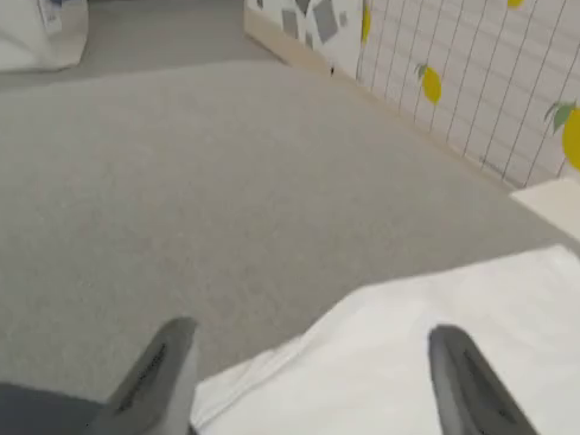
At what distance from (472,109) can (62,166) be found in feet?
2.838

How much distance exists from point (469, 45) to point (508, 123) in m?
0.160

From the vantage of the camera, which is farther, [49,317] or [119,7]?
[119,7]

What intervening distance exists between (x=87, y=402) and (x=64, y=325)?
0.185ft

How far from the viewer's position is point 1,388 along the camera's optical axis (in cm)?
25.3

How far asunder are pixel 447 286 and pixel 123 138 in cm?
27.9

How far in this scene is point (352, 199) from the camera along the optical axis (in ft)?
1.366

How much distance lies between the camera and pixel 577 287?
0.358m

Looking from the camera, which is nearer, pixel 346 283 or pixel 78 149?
pixel 346 283

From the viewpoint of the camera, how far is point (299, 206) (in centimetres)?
39.9

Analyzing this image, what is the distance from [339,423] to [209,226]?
0.539 feet

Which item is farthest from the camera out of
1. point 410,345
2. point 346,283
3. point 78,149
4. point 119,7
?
point 119,7

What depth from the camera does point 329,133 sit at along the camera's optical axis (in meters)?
0.511

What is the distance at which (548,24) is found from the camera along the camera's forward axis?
940 millimetres

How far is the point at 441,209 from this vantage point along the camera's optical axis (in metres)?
0.422

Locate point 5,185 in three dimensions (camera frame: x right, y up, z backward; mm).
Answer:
(-196, 22, -404)

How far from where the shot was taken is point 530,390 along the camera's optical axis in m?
0.279

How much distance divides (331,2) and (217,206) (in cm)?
114.1

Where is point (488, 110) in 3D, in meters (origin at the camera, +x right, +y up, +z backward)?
(0.358, 0.190, -1.081)

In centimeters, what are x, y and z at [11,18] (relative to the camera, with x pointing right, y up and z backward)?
(-68.9, 49.1, -149.1)

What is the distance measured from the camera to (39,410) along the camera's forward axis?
0.789 ft

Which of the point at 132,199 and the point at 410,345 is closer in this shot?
the point at 410,345

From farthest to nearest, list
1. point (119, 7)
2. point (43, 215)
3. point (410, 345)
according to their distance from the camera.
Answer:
point (119, 7) > point (43, 215) > point (410, 345)
